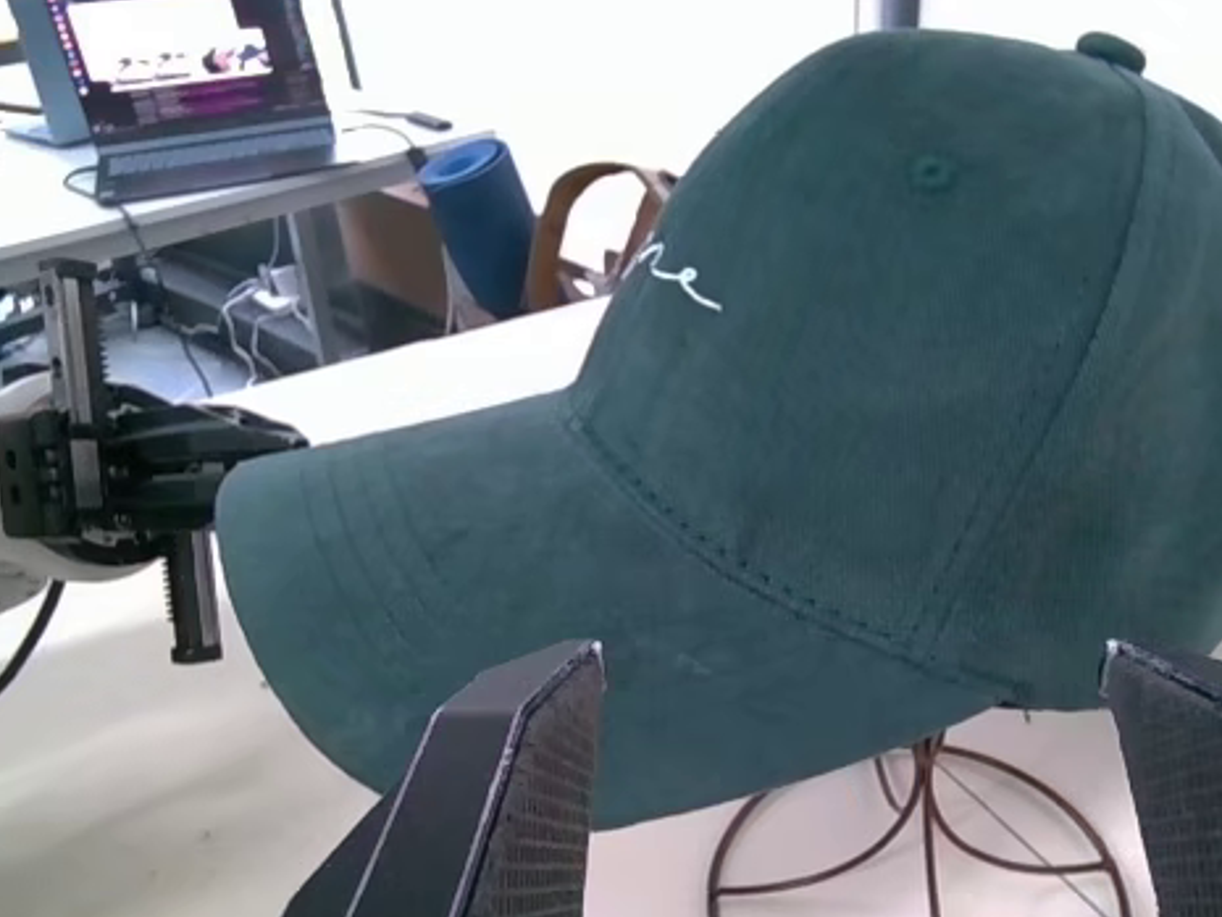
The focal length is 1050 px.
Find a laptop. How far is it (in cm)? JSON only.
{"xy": [190, 69], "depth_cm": 111.8}
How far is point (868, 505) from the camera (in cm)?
19.6
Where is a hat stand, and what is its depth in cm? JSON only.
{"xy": [934, 831], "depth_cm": 41.5}
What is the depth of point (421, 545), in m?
0.233
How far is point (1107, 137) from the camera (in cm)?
18.6
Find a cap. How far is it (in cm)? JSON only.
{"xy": [963, 392], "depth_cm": 18.8}
